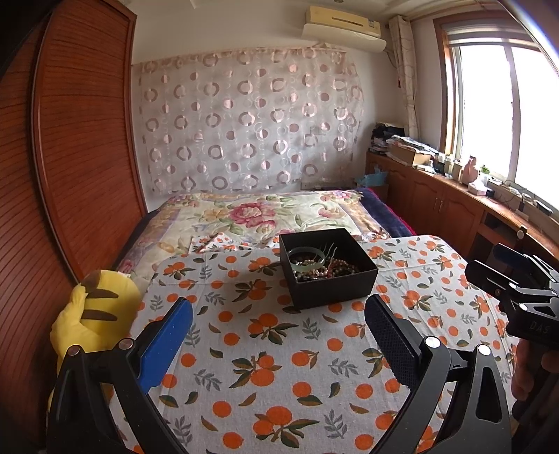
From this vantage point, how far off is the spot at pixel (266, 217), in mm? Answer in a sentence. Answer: Measured from the camera, the spot at pixel (266, 217) is 1188mm away.
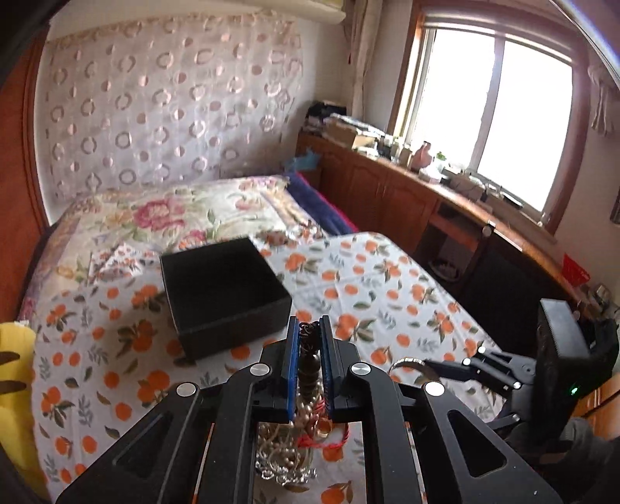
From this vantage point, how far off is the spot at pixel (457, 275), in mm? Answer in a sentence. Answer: Measured from the camera, the spot at pixel (457, 275) is 1453mm away.
